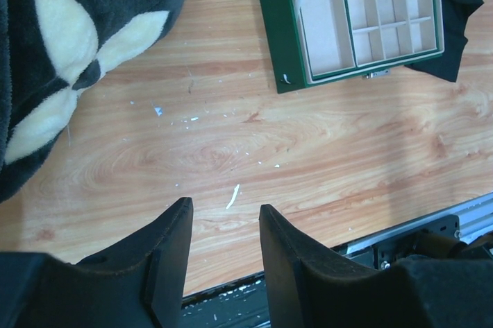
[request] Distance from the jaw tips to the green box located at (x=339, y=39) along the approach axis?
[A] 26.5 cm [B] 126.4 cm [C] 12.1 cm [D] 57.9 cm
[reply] [A] 26.5 cm
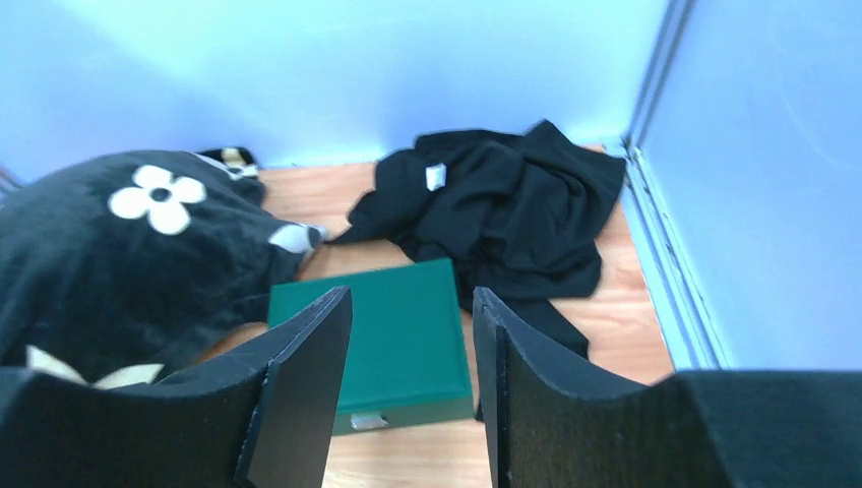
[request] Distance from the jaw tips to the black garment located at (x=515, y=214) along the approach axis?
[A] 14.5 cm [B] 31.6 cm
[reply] [B] 31.6 cm
